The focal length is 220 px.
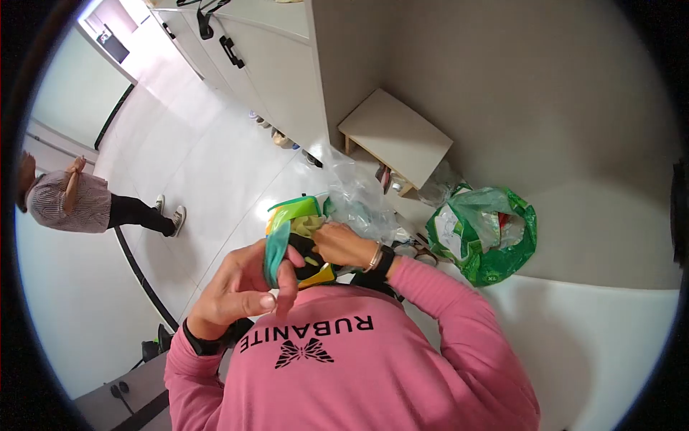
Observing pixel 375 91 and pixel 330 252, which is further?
pixel 375 91

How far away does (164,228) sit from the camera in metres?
1.203

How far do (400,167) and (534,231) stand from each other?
46.1cm

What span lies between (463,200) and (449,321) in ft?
1.233

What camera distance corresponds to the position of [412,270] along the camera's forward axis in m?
0.341

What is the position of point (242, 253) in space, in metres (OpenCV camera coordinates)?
(-0.103, 0.036, 0.185)

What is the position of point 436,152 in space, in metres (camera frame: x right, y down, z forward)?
(0.270, -0.204, 0.664)

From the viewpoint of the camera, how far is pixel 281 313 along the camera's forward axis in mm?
199

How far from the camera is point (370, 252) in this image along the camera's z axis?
1.163 feet

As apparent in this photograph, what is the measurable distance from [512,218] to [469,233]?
1.124 feet

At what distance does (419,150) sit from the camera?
672mm

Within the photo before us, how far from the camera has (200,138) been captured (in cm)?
140.3

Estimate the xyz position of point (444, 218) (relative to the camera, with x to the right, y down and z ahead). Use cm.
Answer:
(34.2, 1.3, 77.8)

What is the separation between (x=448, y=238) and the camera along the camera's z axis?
76.6 cm

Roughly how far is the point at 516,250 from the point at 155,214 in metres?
2.187

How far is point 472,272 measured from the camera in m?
0.556

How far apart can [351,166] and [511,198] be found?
587 mm

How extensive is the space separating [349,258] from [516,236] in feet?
2.027

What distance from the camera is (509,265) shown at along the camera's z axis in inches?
20.29
